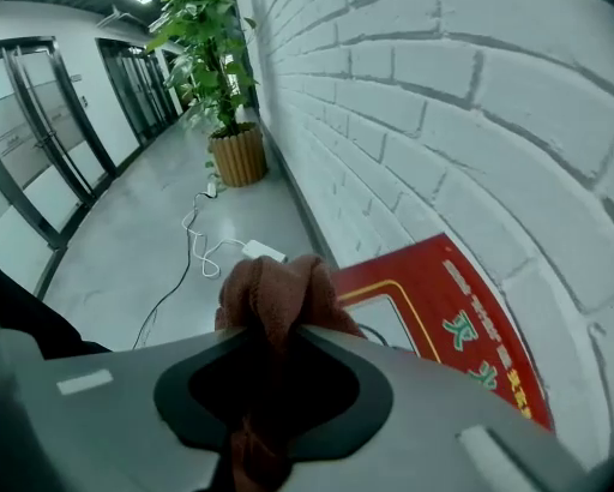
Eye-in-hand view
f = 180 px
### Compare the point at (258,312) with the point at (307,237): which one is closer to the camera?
the point at (258,312)

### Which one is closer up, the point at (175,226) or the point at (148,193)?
the point at (175,226)

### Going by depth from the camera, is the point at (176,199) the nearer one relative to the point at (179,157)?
yes

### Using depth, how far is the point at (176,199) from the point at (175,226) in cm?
35.0 centimetres

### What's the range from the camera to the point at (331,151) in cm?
42.6 centimetres

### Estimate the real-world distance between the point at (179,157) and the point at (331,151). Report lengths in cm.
223.9 centimetres

